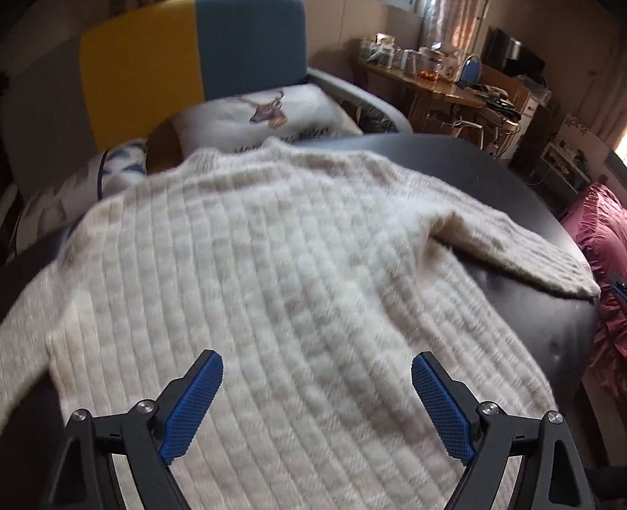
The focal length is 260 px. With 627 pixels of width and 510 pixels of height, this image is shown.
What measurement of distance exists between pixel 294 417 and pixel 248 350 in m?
0.059

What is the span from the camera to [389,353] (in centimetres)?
18.4

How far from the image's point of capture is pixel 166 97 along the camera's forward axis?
1.920 feet

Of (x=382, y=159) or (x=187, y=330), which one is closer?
(x=187, y=330)

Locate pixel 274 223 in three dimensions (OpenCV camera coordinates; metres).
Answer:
(-0.040, -0.032, 0.262)

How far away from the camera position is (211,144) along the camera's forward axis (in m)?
0.569

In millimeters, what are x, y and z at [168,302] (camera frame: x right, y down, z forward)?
(-123, 38, 194)

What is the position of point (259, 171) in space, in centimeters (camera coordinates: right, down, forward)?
(-6.7, -10.5, 30.9)

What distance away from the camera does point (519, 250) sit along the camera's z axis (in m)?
0.287

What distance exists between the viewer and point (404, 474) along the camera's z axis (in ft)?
0.404

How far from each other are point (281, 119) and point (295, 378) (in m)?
0.651

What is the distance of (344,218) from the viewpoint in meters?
0.278

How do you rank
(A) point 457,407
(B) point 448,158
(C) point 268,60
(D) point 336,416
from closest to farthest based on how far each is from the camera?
(A) point 457,407 → (D) point 336,416 → (B) point 448,158 → (C) point 268,60

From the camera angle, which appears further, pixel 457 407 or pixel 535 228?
pixel 535 228

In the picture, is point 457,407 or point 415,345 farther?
point 415,345

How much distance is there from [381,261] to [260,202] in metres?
0.143

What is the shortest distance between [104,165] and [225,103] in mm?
371

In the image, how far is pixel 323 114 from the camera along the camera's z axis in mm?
678

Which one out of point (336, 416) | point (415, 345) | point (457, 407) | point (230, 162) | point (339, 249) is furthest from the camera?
point (230, 162)

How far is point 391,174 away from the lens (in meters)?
0.337

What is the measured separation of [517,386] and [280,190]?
327 millimetres

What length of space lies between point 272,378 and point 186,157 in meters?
0.623

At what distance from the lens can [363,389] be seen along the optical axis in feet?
0.541
